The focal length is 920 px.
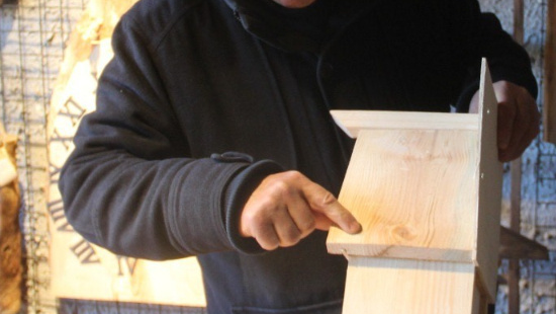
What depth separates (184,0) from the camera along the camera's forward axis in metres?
1.45

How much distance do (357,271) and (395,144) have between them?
19 centimetres

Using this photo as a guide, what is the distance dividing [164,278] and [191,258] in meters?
0.09

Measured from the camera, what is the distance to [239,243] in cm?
114

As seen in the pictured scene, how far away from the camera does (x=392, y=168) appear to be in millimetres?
1137

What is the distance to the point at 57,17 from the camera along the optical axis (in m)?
2.62

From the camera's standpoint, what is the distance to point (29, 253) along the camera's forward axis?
2809 mm

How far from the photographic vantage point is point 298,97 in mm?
1464

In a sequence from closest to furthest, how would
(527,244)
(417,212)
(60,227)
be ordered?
(417,212), (527,244), (60,227)

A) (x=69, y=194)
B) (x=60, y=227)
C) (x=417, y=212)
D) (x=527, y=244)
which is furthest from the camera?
(x=60, y=227)

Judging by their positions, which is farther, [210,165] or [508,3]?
[508,3]

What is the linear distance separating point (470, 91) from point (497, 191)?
11.5 inches

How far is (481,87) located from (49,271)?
197cm

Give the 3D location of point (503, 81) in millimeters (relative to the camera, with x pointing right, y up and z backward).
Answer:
(344, 114, -1378)

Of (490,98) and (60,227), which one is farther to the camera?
(60,227)

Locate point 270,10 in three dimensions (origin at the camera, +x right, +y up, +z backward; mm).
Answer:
(-12, 225, -1415)

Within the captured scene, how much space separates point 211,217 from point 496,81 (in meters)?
0.56

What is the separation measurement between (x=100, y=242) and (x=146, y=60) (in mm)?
287

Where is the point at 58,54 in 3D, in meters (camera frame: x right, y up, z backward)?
(-0.61, 0.29, -2.65)

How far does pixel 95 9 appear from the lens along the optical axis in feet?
8.26

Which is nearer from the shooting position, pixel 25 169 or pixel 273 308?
pixel 273 308

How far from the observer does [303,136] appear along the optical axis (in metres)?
1.48

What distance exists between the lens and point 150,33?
143cm
